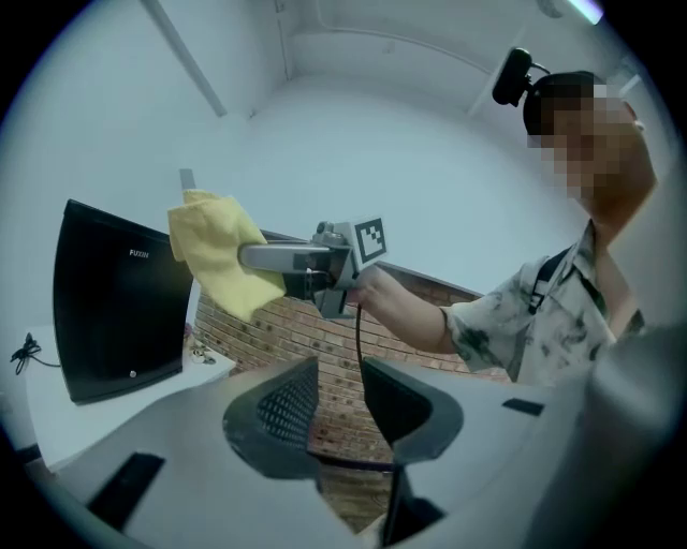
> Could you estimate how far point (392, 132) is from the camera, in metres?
0.853
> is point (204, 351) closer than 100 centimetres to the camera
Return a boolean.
true
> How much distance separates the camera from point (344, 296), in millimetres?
235
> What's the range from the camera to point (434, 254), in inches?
30.4
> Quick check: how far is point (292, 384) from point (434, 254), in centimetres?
87.4
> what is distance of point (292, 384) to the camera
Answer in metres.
0.074
